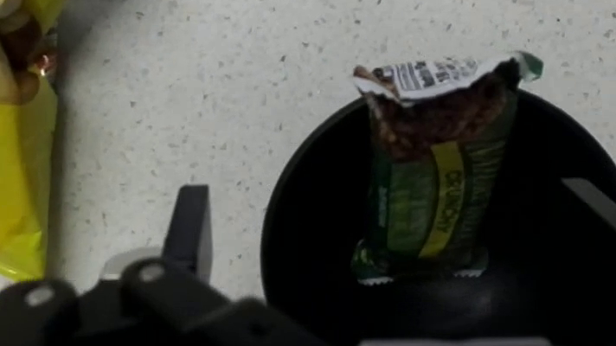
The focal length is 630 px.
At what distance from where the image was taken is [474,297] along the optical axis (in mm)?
258

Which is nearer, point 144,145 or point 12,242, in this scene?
point 12,242

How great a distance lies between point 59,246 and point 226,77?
4.23 inches

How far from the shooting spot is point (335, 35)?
0.867ft

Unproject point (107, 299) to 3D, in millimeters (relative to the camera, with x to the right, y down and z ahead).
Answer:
(-37, 23, 115)

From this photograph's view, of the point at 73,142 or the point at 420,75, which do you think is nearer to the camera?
the point at 420,75

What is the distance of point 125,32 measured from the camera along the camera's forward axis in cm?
26.7

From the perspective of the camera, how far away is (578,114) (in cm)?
26.5

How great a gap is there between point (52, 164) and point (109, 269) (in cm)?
5.3

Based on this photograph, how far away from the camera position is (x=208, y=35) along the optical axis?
0.266 metres

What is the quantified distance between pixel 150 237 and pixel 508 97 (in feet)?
0.537

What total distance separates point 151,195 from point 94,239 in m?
0.033

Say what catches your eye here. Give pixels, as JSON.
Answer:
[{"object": "green printed packet", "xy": [414, 203]}]

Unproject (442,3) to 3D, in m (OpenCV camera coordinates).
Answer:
(0.054, -0.069, 0.261)

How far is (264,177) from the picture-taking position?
273 millimetres

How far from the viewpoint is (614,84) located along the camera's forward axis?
0.263 metres

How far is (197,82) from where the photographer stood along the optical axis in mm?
268

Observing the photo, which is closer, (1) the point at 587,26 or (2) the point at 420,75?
(2) the point at 420,75
